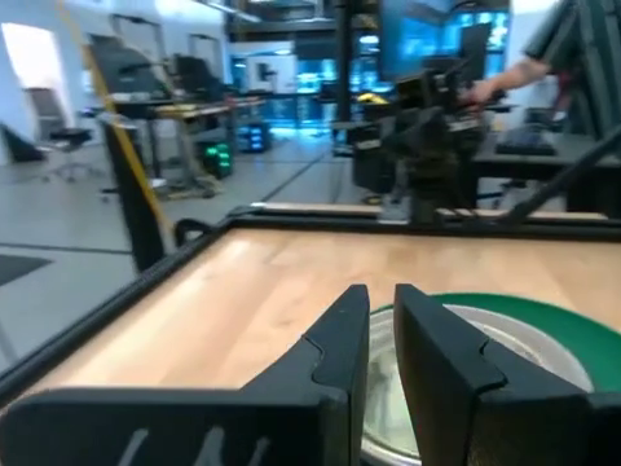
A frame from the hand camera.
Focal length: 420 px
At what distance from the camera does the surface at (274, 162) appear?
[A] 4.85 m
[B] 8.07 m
[A]
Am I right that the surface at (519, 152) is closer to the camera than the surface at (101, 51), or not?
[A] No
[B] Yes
[B]
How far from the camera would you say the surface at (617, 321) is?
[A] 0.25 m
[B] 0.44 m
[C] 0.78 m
[B]
